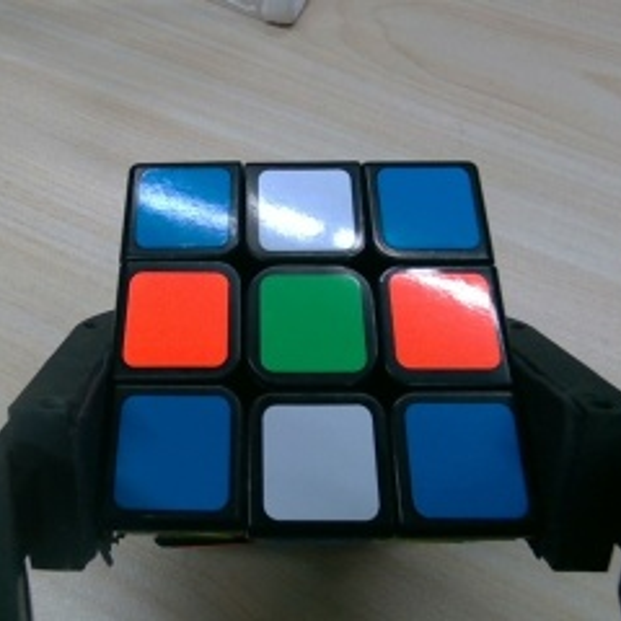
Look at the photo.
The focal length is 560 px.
What's the actual width across the puzzle cube at [319, 348]? Answer in meters.
I'd put it at 0.058 metres.

